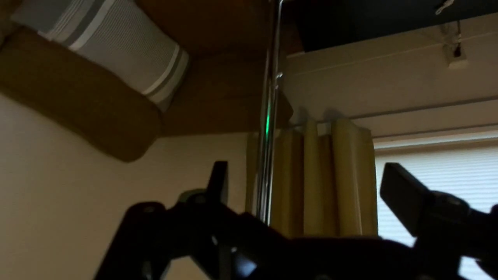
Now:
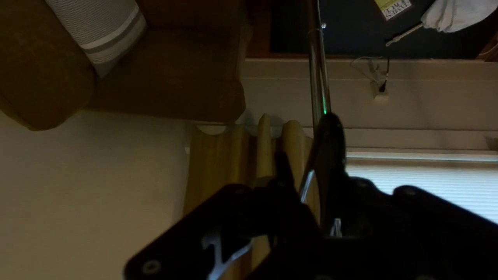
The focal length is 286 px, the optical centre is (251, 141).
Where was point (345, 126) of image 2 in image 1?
[412, 107]
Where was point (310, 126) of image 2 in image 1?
[368, 114]
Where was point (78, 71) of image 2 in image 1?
[145, 111]
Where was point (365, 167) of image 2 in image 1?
[436, 154]
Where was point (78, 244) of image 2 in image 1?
hidden
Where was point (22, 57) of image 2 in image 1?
[103, 114]
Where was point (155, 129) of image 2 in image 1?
[221, 141]
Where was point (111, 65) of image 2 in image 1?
[168, 99]
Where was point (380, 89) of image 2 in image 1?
[455, 54]
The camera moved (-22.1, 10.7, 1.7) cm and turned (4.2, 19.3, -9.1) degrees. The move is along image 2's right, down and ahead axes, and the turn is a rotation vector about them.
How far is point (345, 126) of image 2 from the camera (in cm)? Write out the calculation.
Same point in image 1: (412, 107)
Lens distortion: small
With the camera's turn undone = (412, 107) rotated by (-4.2, -19.3, 9.1) degrees = (303, 147)
Shift in x = 303 - 345 = -42 px
Pixels from centre = 303 - 251 = 52 px
Depth = (focal length * move right - pixels from centre * move ahead) / shift = (286 * (-22.1) - 52 * 1.7) / (-42) = (-6320.6 - 88.4) / (-42) = -6409 / (-42) = 152.6 cm
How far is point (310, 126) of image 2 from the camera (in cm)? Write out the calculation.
Same point in image 1: (368, 114)
Lens distortion: small
With the camera's turn undone = (368, 114) rotated by (-4.2, -19.3, 9.1) degrees = (267, 146)
Shift in x = 267 - 310 = -43 px
Pixels from centre = 267 - 251 = 16 px
Depth = (focal length * move right - pixels from centre * move ahead) / shift = (286 * (-22.1) - 16 * 1.7) / (-43) = (-6320.6 - 27.2) / (-43) = -6347.8 / (-43) = 147.6 cm
